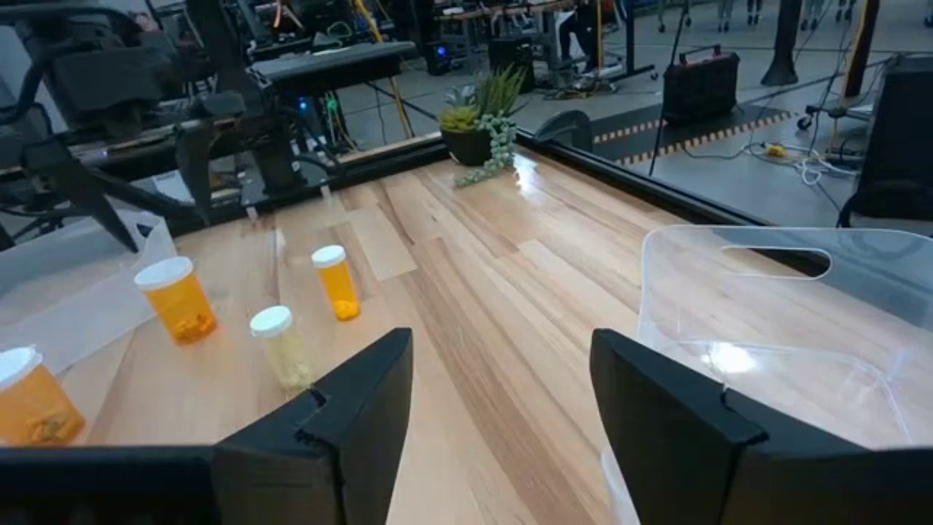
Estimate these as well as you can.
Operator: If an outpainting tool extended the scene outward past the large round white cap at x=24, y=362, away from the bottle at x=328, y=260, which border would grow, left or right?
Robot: left
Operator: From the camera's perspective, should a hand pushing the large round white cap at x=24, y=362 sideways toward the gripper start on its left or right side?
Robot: left
